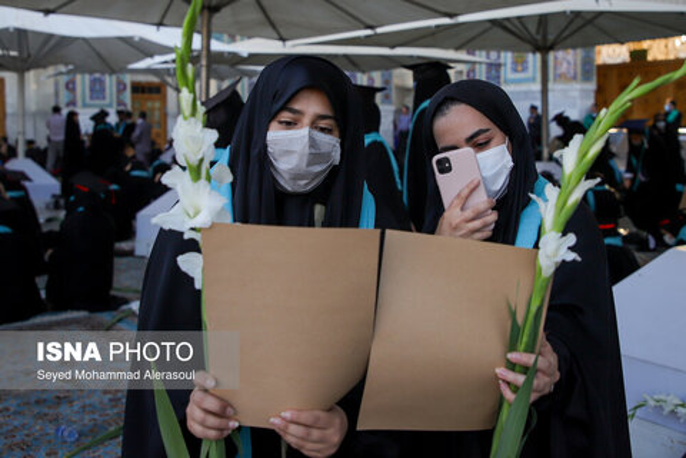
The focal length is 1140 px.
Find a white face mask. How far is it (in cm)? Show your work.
Location: (302, 158)
Opposite edges: (269, 165), (339, 152)
Apparent size = √((339 − 269)² + (165 − 152)²) = 71 px
Actual size ≈ 12.4 cm
Distance from the camera = focal length × actual size ÷ apparent size = 1140 × 12.4 ÷ 71 = 199.1 cm
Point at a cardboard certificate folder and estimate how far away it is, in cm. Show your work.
Location: (290, 314)
Opposite edges: (267, 427), (296, 228)
Apparent size = √((296 − 267)² + (427 − 228)²) = 201 px
Actual size ≈ 27.9 cm
Distance from the camera = focal length × actual size ÷ apparent size = 1140 × 27.9 ÷ 201 = 158.2 cm
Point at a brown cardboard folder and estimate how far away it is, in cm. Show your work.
Location: (340, 334)
Opposite edges: (206, 308), (506, 337)
Apparent size = √((506 − 206)² + (337 − 308)²) = 301 px
Actual size ≈ 43.0 cm
Distance from the camera = focal length × actual size ÷ apparent size = 1140 × 43.0 ÷ 301 = 162.9 cm
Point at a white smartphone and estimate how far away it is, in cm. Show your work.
Location: (458, 176)
Opposite edges: (448, 152), (470, 206)
Apparent size = √((470 − 448)² + (206 − 152)²) = 58 px
Actual size ≈ 11.3 cm
Distance from the camera = focal length × actual size ÷ apparent size = 1140 × 11.3 ÷ 58 = 222.1 cm
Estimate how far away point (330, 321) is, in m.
1.593
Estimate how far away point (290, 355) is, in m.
1.596
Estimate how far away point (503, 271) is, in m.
1.628
